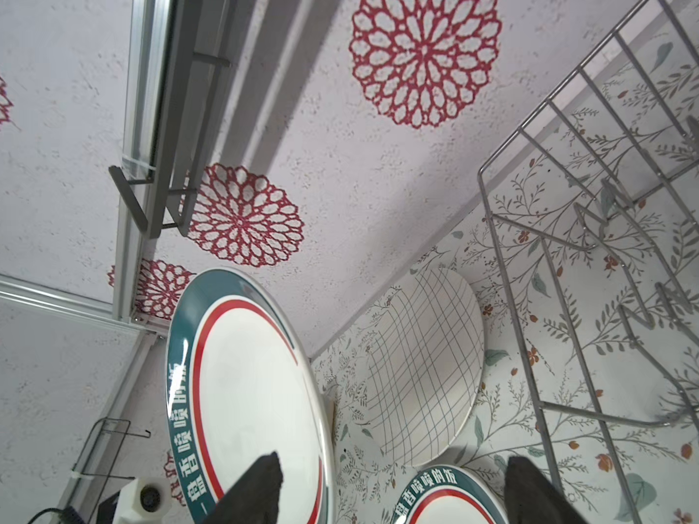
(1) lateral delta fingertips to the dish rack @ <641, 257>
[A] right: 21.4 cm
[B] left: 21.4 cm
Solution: [A] right: 21.4 cm
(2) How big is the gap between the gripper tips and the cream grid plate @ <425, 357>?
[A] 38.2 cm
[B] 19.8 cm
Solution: [A] 38.2 cm
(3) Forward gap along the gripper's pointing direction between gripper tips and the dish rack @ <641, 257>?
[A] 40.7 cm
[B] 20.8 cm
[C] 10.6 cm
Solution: [B] 20.8 cm
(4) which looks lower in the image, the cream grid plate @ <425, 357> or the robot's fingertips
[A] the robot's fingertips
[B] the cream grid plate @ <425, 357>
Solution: [A] the robot's fingertips
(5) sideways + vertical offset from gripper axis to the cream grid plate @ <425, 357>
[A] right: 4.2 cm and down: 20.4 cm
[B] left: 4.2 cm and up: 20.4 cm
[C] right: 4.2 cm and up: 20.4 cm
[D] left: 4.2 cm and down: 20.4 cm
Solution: [A] right: 4.2 cm and down: 20.4 cm
